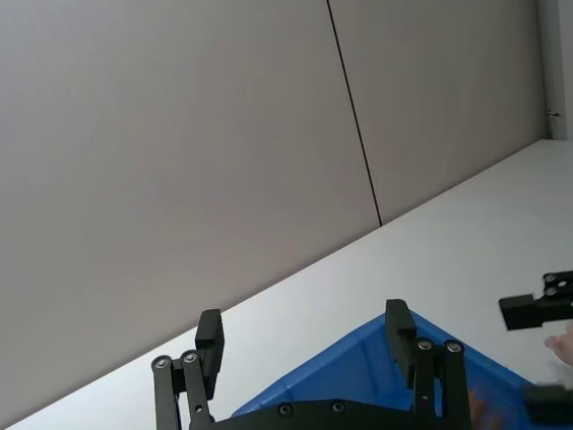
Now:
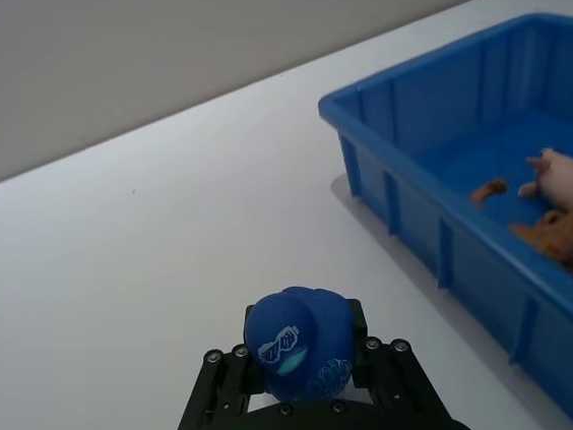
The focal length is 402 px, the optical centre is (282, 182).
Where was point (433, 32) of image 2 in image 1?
[344, 271]
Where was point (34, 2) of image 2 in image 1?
out of view
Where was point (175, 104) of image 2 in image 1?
[115, 366]
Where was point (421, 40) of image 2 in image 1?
[334, 282]
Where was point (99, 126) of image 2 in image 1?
[36, 404]
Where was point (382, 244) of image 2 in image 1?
out of view
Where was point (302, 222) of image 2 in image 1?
out of view
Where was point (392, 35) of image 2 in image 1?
[311, 273]
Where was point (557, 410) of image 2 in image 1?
out of view
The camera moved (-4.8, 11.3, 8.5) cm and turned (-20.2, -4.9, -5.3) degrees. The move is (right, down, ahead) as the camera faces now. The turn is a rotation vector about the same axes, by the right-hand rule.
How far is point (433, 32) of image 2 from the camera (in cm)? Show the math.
Same point in image 1: (344, 271)
Lens distortion: small
With the camera's turn undone = (344, 271) rotated by (20.2, 4.9, 5.3) degrees = (377, 135)
Shift in y = 135 - 32 = 103 px
Pixels from centre = 135 - 182 = -47 px
Depth = (focal length · move down - pixels from centre · move ahead) / shift = (402 · 11.3 - (-47) · 8.5) / 103 = (4542.6 - (-399.5)) / 103 = 4942.1 / 103 = 48.0 cm
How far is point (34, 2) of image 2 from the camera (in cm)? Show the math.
Same point in image 1: out of view, so can't triangulate
Estimated depth ≈ 36.1 cm
